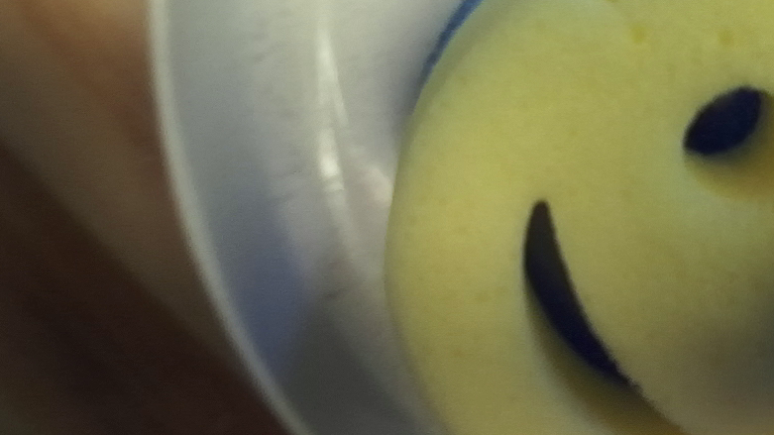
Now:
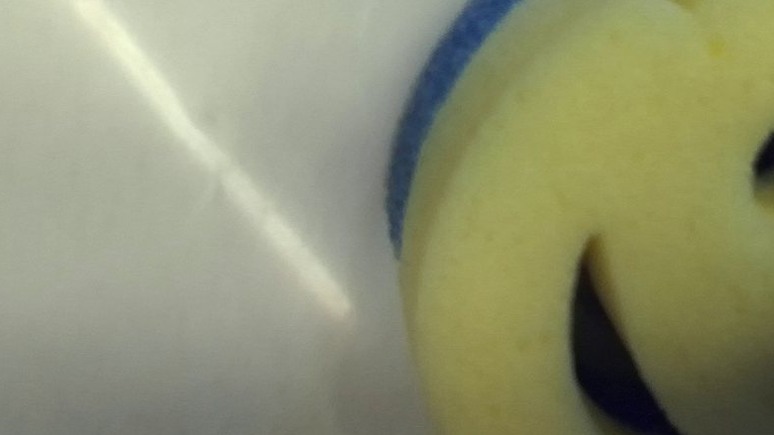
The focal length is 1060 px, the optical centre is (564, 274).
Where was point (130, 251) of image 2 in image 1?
hidden
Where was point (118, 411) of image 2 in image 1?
hidden
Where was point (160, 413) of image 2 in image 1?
hidden
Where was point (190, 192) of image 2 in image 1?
hidden
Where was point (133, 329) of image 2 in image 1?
hidden
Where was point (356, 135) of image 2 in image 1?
out of view
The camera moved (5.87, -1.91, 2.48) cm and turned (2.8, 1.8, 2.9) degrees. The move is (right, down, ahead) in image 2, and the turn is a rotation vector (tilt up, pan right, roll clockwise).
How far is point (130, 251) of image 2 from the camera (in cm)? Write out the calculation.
Same point in image 1: hidden, so can't triangulate
Depth by eye ≈ 15.6 cm
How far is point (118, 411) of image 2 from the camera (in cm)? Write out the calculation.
Same point in image 1: hidden, so can't triangulate
Depth by eye ≈ 16.5 cm
